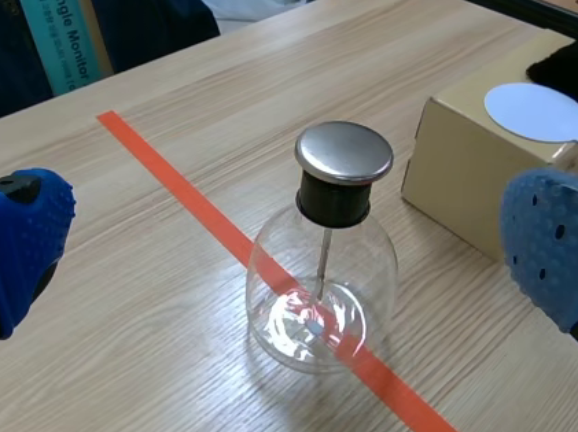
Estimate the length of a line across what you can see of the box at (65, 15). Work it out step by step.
Actual size ≈ 8.5 cm
Edges: (24, 36), (91, 3)
Size in pixels = √((91 - 24)² + (36 - 3)²) = 75 px
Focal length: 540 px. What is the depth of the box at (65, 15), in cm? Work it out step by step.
Distance from the camera = focal length · actual size / size in pixels = 540 · 8.5 / 75 = 61.2 cm
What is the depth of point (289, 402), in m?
0.33
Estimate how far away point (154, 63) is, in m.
0.63
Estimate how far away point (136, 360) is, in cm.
35.2
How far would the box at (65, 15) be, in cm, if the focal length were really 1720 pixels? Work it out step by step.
Distance from the camera = focal length · actual size / size in pixels = 1720 · 8.5 / 75 = 194.9 cm
